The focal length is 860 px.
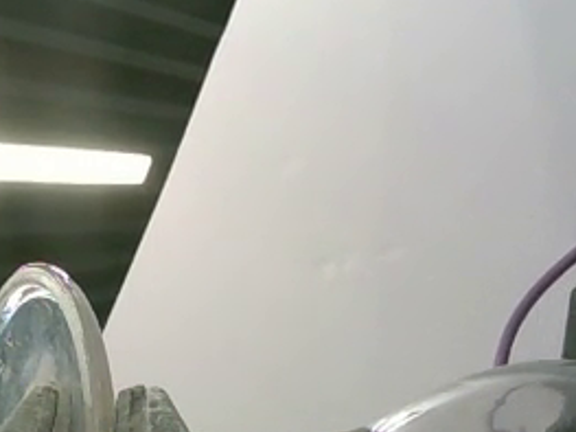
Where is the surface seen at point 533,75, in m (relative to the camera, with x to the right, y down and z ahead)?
(0.208, -0.119, 0.804)

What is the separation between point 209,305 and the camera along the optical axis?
98.0 centimetres

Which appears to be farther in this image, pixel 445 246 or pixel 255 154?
pixel 255 154

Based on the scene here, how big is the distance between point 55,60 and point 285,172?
1.668m

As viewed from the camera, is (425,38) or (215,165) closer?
(425,38)

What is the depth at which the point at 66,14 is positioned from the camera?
237.4 centimetres

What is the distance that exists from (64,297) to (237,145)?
0.814 metres

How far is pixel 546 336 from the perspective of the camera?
79.1 cm

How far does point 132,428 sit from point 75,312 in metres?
0.037

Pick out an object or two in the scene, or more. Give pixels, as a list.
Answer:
- foot disc (16, 349)

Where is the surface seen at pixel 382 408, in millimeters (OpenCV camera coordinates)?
(93, 195, 880)

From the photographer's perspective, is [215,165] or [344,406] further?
[215,165]

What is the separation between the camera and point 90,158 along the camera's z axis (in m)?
2.673

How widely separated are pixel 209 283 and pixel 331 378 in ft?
0.587

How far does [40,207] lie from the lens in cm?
262.4

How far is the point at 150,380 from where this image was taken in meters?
1.024

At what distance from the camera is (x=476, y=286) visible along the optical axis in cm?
83.1

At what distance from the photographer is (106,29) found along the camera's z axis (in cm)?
254.7
